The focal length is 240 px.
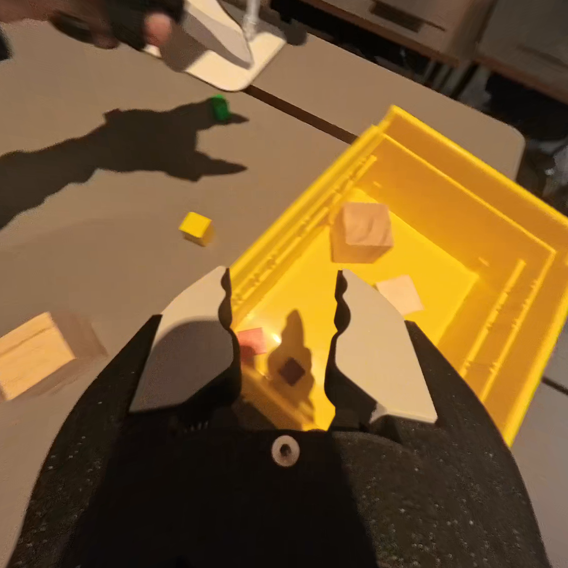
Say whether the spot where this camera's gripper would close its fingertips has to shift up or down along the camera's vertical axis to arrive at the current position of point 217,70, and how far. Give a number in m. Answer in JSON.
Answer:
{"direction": "up", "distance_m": 0.310}

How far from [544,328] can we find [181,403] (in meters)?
0.260

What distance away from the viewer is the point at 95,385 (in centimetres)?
6.4

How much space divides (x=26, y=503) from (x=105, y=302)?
0.180 m

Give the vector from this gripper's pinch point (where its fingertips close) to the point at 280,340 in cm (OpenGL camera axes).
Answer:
(-0.4, -7.2, -11.7)

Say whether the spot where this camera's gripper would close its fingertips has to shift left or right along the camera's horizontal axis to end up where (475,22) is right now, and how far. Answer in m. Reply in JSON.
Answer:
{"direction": "right", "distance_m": 0.960}

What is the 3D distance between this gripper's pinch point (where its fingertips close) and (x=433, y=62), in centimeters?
190.8

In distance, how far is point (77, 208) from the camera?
0.285 m

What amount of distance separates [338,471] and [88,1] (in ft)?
0.928

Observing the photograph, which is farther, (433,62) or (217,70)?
(433,62)

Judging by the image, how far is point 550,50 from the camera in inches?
43.47

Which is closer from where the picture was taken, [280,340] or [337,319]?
[337,319]

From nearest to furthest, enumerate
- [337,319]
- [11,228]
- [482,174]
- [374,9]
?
[337,319], [482,174], [11,228], [374,9]

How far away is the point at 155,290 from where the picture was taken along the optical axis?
0.266 m

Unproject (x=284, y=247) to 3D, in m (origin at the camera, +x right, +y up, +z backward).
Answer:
(0.000, 0.034, -0.222)

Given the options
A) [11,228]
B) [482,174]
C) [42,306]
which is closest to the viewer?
[482,174]

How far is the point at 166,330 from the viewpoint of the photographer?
0.268 ft

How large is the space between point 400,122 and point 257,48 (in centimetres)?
30.3

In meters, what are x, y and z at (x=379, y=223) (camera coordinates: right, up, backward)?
(0.100, 0.063, -0.250)

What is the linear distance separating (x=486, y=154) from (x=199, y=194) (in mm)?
424

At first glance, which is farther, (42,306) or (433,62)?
(433,62)

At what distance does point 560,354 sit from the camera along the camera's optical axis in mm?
706

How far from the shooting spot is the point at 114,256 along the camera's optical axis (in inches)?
10.73

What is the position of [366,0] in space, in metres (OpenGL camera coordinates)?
(0.410, 1.406, -1.183)

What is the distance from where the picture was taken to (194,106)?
0.341 meters

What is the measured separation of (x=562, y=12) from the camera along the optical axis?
119.4 cm

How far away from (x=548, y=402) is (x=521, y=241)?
746 mm
